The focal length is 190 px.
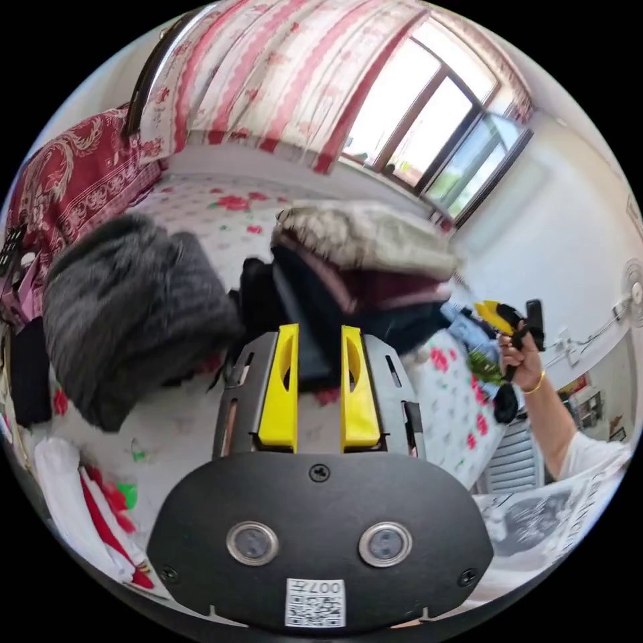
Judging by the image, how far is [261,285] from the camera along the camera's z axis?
322mm
